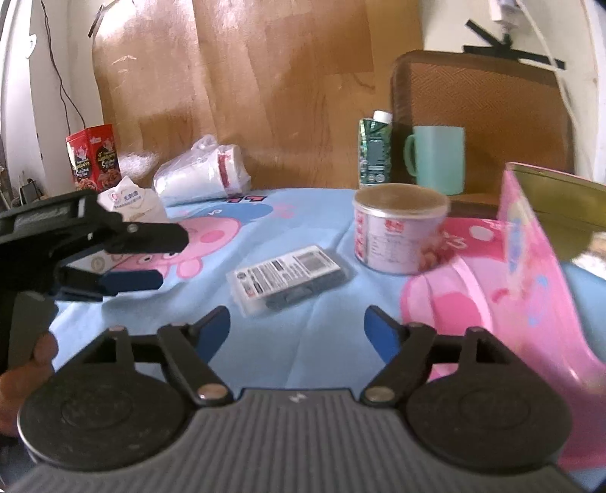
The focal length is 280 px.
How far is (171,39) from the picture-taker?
429 mm

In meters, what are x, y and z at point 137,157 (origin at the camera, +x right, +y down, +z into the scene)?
(-0.383, -0.208, 0.590)

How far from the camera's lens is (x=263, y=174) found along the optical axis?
0.524 metres

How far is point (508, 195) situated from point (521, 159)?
229 mm

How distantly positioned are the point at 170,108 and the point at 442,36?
544 mm

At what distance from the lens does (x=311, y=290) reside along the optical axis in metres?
0.207

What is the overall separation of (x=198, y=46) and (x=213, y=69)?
0.215ft

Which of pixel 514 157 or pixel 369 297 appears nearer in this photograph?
pixel 369 297

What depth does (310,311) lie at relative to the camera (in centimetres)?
19.0

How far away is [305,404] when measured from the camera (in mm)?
53

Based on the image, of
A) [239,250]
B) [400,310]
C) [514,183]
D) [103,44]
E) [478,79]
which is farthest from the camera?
[103,44]

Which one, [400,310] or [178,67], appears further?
[178,67]

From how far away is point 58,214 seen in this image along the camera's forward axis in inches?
3.74

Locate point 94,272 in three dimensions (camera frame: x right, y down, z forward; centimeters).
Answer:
(-22.0, 3.2, 25.4)

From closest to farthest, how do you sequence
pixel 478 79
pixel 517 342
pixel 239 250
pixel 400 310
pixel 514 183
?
pixel 517 342
pixel 400 310
pixel 514 183
pixel 239 250
pixel 478 79

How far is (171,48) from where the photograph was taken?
441 mm

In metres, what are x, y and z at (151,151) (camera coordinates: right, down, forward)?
(-0.333, -0.213, 0.574)

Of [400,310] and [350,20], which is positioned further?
[350,20]

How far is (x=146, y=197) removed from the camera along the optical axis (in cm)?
31.7

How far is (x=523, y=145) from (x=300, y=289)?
1.442 feet

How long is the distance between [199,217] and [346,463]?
1.262 ft

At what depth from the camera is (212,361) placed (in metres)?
0.159

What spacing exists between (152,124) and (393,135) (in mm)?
508
